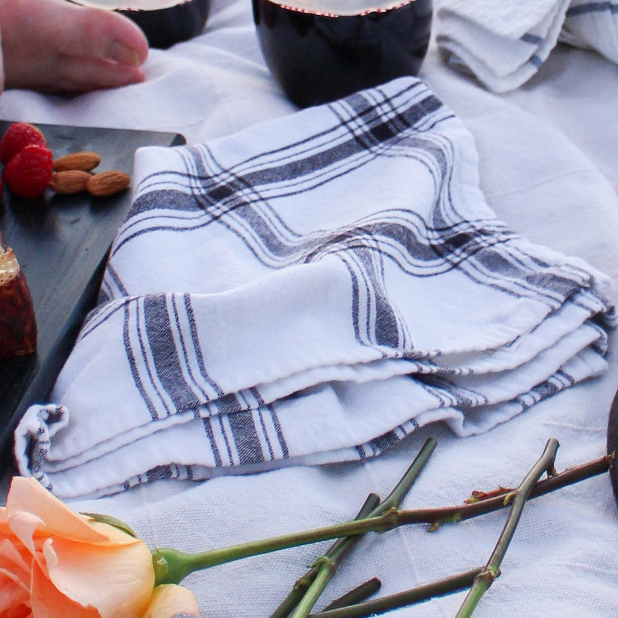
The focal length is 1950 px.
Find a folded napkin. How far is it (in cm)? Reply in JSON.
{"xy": [312, 303], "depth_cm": 75.7}
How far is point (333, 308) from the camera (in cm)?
75.7
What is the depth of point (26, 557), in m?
0.567
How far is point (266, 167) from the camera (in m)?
0.853
